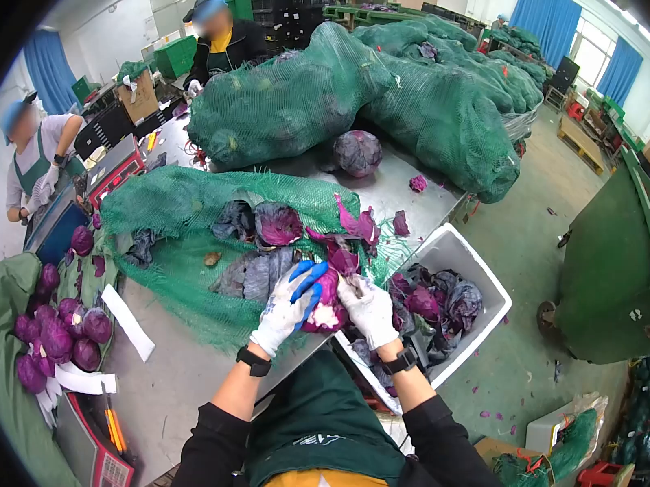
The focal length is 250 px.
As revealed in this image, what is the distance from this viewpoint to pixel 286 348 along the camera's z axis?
0.485m

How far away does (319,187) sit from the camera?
1.950 ft

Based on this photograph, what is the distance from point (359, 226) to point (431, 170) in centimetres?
35.1

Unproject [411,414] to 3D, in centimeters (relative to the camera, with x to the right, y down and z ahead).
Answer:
(13.9, 28.5, 32.5)

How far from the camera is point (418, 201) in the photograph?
2.170 feet

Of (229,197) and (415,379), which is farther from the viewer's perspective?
(229,197)

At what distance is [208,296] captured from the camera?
48.3 centimetres

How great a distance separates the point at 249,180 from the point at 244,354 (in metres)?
0.388

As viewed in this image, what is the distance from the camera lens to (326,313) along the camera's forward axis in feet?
1.337

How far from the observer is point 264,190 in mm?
564

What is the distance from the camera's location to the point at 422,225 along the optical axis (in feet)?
2.040

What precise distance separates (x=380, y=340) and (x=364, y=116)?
0.682 m

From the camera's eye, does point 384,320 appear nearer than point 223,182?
Yes

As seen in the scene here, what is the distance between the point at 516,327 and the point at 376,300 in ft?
5.083

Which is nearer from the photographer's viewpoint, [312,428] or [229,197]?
[312,428]

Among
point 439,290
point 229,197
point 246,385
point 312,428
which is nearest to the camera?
point 246,385

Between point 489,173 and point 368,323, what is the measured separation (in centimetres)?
56.9

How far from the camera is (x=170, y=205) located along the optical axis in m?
0.535

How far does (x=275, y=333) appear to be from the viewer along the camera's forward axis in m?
0.369

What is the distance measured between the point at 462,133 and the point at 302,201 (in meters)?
0.481

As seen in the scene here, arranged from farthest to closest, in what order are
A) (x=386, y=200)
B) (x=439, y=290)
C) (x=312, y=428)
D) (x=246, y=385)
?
(x=439, y=290) > (x=386, y=200) > (x=312, y=428) > (x=246, y=385)

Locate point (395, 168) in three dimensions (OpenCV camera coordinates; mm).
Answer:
(214, -234, 729)

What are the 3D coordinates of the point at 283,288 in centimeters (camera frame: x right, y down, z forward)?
(-6.9, 7.4, 40.5)
